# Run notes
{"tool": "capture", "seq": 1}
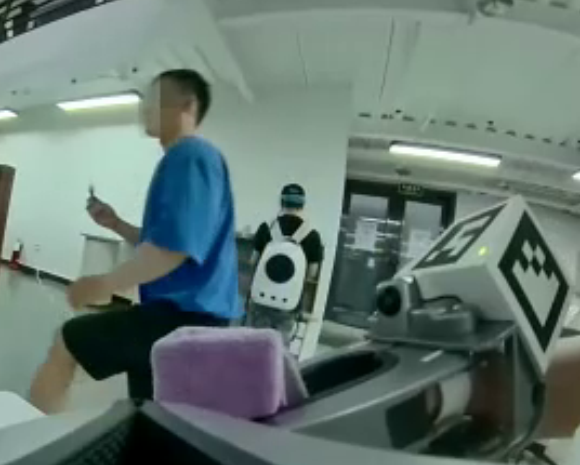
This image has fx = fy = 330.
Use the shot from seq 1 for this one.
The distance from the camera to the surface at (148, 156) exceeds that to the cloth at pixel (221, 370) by 3.30 m.
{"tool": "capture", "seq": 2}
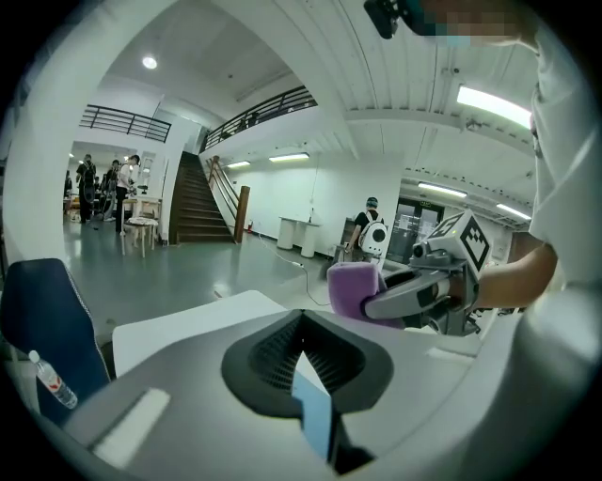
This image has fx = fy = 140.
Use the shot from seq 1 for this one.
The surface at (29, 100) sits 3.36 m from the camera.
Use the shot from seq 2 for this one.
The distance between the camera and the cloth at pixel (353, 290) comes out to 0.14 m.
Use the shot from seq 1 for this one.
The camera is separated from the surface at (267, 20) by 2.18 m.
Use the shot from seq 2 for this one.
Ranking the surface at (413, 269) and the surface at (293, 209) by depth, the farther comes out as the surface at (293, 209).
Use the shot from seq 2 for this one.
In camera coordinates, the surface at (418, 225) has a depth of 4.21 m.
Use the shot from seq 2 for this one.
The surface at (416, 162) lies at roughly 2.48 m from the camera.
